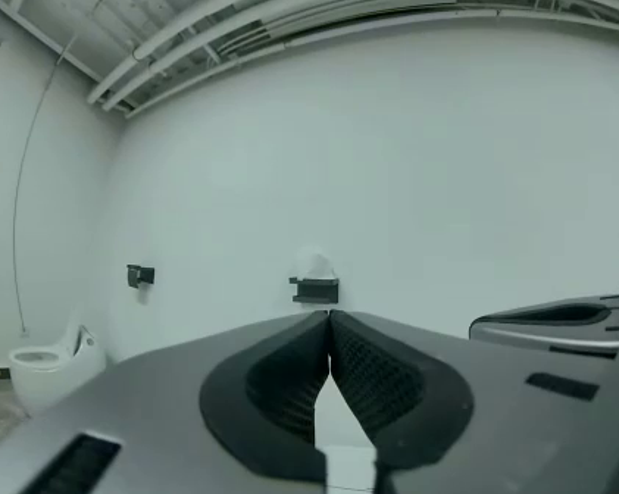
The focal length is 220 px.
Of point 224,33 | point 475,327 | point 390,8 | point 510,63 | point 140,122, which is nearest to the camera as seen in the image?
point 475,327

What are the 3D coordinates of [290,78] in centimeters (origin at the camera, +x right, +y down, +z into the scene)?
(-13.1, -98.9, 108.1)

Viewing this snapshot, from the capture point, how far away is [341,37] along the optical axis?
0.997 meters

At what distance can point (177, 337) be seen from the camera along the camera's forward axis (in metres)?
1.144

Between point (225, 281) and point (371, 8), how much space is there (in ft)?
5.796

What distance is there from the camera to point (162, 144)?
56.63 inches

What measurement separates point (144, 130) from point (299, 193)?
70.48 inches

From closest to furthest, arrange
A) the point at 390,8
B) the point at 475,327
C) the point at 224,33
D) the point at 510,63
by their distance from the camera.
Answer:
the point at 475,327 < the point at 510,63 < the point at 390,8 < the point at 224,33

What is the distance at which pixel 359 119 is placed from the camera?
90.2 cm

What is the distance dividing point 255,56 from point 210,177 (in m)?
0.874

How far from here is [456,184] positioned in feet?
2.398

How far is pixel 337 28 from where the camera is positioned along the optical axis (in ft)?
2.970

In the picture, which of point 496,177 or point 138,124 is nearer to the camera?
point 496,177

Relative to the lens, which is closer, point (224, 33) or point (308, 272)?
point (308, 272)

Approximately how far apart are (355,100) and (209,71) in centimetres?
117.3

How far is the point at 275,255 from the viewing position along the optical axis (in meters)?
0.977

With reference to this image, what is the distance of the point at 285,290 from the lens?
942mm

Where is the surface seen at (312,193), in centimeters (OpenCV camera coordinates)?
(1.1, -23.3, 94.5)

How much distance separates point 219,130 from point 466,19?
173.9cm

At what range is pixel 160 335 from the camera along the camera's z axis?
3.921ft

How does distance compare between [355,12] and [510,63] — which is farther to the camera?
[355,12]

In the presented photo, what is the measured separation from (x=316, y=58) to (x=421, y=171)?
969 mm

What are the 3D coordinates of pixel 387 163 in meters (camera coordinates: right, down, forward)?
(0.324, -0.340, 0.838)
